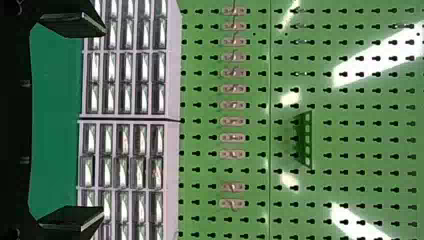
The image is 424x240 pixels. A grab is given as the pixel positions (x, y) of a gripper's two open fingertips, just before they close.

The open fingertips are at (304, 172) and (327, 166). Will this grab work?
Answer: No

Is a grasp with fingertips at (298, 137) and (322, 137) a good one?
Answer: Yes

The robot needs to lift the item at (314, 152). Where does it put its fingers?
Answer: [[298, 138], [322, 141]]

